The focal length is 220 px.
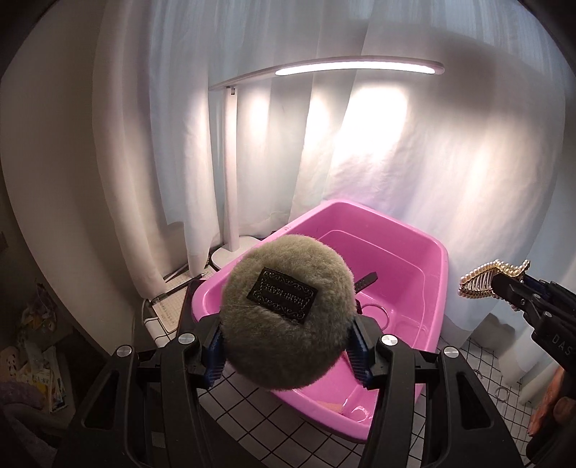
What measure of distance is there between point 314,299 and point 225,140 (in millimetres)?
380

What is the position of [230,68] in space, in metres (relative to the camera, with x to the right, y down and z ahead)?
(-0.110, -0.329, 0.317)

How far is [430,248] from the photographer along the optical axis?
13.54 inches

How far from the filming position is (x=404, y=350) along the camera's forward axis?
66 millimetres

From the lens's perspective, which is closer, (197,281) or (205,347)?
(205,347)

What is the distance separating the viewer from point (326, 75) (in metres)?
0.314

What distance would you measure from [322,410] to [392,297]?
36.0 cm

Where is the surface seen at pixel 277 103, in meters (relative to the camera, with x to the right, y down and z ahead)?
(-0.024, -0.299, 0.418)

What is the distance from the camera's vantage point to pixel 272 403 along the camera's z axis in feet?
0.920

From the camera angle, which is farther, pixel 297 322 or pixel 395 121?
pixel 395 121

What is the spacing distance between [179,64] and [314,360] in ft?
1.360

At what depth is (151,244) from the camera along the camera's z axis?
1.329ft

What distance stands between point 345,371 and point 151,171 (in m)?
0.506

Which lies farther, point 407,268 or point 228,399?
point 407,268

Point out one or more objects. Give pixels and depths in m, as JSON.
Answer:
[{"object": "fuzzy grey-green puff", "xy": [284, 310], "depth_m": 0.081}, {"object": "bright pink plastic tub", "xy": [425, 252], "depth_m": 0.355}, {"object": "white table cover", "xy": [274, 428], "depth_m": 0.243}]

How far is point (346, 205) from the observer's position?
16.62 inches

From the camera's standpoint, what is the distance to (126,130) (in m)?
0.255

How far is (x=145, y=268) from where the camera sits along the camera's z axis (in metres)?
0.361
